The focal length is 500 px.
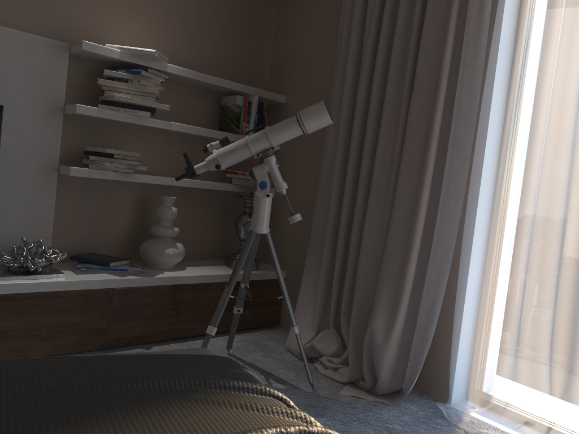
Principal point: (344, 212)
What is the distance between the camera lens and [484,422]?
2249 mm

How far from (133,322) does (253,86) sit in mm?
1801

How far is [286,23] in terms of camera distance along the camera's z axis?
3.53m

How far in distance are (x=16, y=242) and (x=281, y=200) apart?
1564 mm

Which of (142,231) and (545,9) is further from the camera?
(142,231)

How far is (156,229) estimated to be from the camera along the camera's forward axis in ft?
9.62

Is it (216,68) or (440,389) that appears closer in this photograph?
(440,389)

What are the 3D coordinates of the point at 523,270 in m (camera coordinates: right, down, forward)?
(0.80, 0.26, 2.21)

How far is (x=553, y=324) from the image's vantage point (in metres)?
2.03

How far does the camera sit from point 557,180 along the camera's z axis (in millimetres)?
2081

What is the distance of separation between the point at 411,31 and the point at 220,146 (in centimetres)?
116

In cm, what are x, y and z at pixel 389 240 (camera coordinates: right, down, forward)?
(22, 14, 247)

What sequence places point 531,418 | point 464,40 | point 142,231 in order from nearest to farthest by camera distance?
point 531,418, point 464,40, point 142,231

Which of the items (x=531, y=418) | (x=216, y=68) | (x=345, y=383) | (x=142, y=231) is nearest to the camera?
(x=531, y=418)

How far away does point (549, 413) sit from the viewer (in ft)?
6.84

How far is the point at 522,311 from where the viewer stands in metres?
2.16

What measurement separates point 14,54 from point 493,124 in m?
2.39

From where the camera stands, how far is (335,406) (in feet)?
7.51

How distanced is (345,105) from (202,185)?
1032 mm

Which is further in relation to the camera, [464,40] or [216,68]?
[216,68]

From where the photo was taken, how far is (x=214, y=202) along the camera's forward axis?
3.46 meters

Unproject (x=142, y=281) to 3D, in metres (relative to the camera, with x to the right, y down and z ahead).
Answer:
(-1.09, 0.38, 2.70)

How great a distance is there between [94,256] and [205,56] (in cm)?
145
